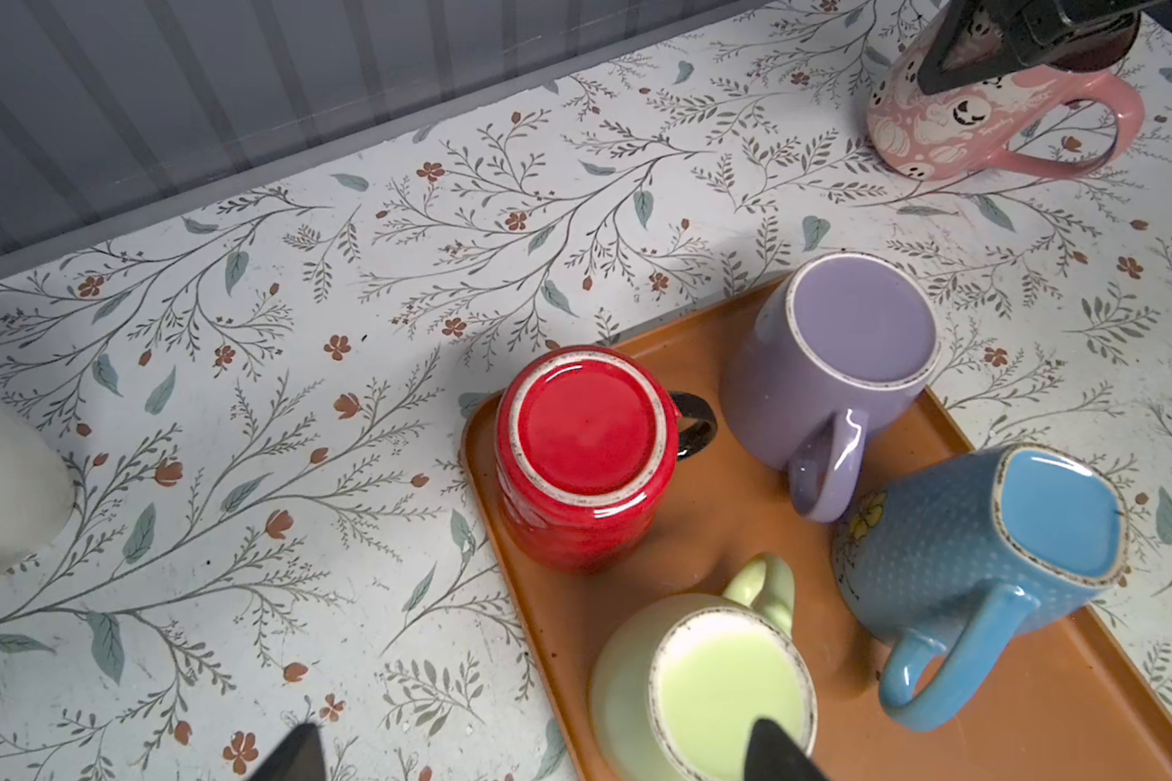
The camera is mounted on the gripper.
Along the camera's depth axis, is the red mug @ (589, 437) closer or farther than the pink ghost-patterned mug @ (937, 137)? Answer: closer
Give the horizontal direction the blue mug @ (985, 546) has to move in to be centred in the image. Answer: left
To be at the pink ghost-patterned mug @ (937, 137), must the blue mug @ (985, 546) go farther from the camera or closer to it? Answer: farther
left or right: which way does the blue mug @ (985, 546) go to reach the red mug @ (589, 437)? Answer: left
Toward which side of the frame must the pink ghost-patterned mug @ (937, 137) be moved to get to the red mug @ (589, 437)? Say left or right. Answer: left
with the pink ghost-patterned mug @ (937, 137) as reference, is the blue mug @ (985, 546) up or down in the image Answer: down
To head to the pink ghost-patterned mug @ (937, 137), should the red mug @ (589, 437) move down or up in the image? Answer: up
